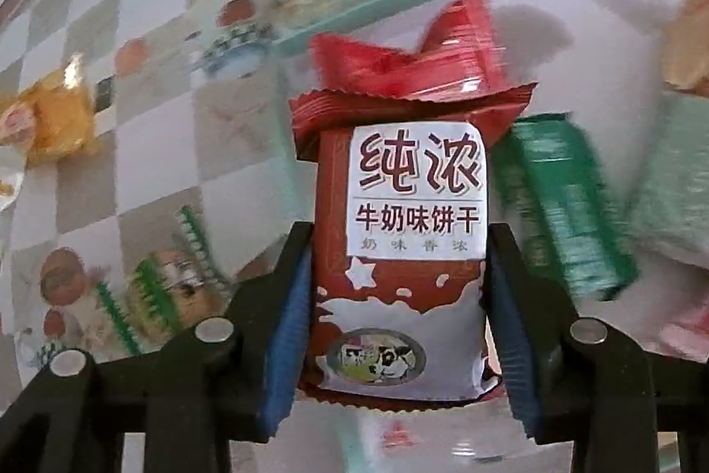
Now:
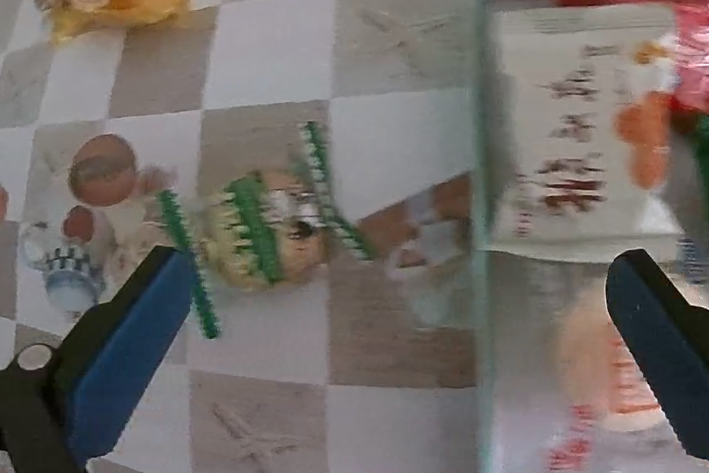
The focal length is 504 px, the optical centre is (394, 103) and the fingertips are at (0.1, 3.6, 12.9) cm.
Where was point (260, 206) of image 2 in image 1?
[158, 279]
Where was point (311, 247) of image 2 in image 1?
[197, 301]
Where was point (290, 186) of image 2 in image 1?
[175, 259]
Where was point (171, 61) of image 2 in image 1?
[91, 180]
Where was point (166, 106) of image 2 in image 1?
[93, 217]
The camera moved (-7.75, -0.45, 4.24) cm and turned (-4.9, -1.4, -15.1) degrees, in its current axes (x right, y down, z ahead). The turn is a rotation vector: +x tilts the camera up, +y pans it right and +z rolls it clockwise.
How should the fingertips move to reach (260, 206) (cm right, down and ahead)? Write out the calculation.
Same point in image 1: (158, 279)
Lens distortion: too large to triangulate
Estimated depth: about 18.9 cm
Right of the camera: about -5.2 cm
Down from the camera: about 4.0 cm
From the fingertips = (right, down, depth) - fingertips = (-5.2, 4.0, 18.9) - (0.1, 3.6, 12.9) = (-5.3, 0.4, 6.0) cm
Would closing now pinch that exact spot? no
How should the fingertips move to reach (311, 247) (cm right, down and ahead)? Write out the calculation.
Same point in image 1: (197, 301)
Lens distortion: too large to triangulate
Estimated depth: about 18.3 cm
Right of the camera: about -3.1 cm
Down from the camera: about 5.4 cm
From the fingertips = (right, down, depth) - fingertips = (-3.1, 5.4, 18.3) - (0.1, 3.6, 12.9) = (-3.2, 1.8, 5.4) cm
Would closing now pinch that exact spot? no
